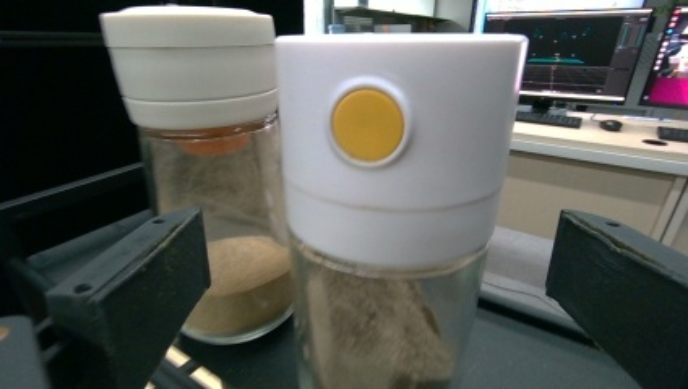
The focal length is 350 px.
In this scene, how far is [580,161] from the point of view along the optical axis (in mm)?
1320

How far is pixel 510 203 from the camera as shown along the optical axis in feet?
4.952

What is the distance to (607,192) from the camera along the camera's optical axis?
4.260ft

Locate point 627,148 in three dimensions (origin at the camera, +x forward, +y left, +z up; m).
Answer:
(1.216, -0.986, 0.159)

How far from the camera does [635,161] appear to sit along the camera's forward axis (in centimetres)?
120.6

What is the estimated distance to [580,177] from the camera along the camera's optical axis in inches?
52.57

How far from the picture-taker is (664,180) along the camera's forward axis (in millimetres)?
1198

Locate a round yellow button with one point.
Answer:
(367, 123)

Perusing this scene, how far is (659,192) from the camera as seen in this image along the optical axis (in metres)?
1.215

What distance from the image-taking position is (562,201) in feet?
4.575

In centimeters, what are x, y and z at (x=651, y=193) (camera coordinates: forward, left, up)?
(122.7, -108.0, 0.1)
